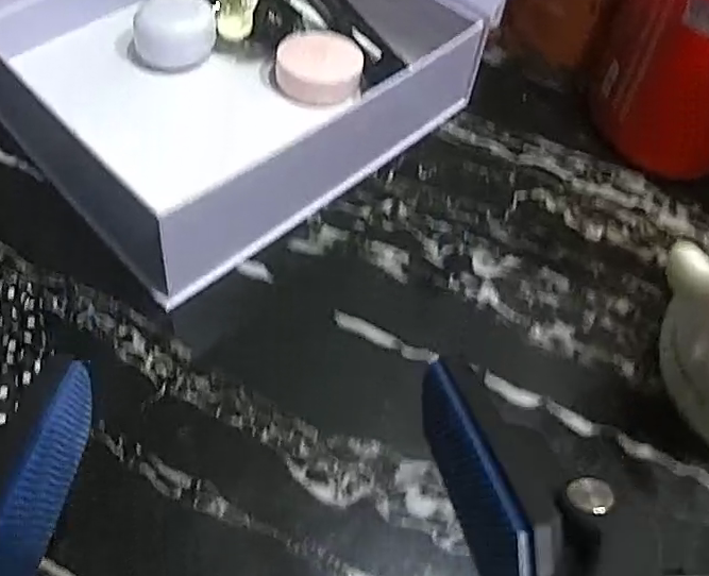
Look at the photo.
### From this vantage point, how far off is the red canister @ x=697, y=34?
a) 134.0 cm
b) 63.0 cm
c) 13.9 cm
d) 29.6 cm
d

### Give me the depth of the lilac round jar @ x=169, y=30.
a) 34.6 cm
b) 18.2 cm
a

### So how much further back is the open lilac box @ x=347, y=137 than the surface at x=144, y=218, then?
a) 56.6 cm
b) 12.3 cm
c) 5.7 cm
d) 26.4 cm
c

### What is the depth value of the surface at x=438, y=421?
a) 18.6 cm
b) 11.3 cm
b

### does the camera sit more than 80 cm from the pink round jar @ x=316, y=68
a) No
b) Yes
a

### Judging from the image, how far is the red canister @ x=697, y=34 from the surface at x=376, y=31?
a) 20.4 cm
b) 9.3 cm
a

### nearer the camera? the surface at x=547, y=27 or the surface at x=650, y=351
a) the surface at x=547, y=27
b) the surface at x=650, y=351
b

### Tell me the distance from the viewpoint to the surface at x=376, y=31.
a) 16.8 cm
b) 40.0 cm
c) 25.9 cm
b

